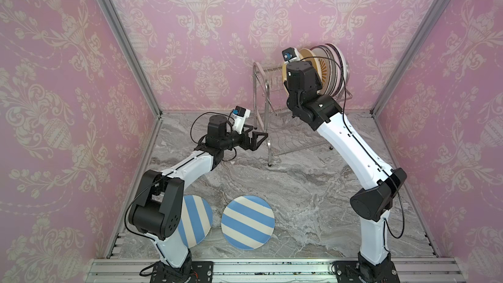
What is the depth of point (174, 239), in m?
0.58
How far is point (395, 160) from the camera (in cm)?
109.9
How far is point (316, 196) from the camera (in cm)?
93.1
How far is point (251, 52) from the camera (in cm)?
100.1
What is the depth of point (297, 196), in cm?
93.1
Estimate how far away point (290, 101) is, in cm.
60.1
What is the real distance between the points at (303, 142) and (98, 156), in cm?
85.1
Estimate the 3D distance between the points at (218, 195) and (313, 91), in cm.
59.5
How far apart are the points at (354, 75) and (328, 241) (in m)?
0.75
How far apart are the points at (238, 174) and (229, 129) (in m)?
0.28
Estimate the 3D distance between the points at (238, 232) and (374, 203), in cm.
51.4
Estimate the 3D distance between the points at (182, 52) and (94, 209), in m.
0.70
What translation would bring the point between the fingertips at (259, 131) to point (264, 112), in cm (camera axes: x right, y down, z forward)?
1.9, -7.2, -1.9
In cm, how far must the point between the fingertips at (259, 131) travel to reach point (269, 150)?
11.0
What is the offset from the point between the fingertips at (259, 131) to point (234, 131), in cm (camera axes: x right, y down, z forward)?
-9.1, 0.3, -7.3
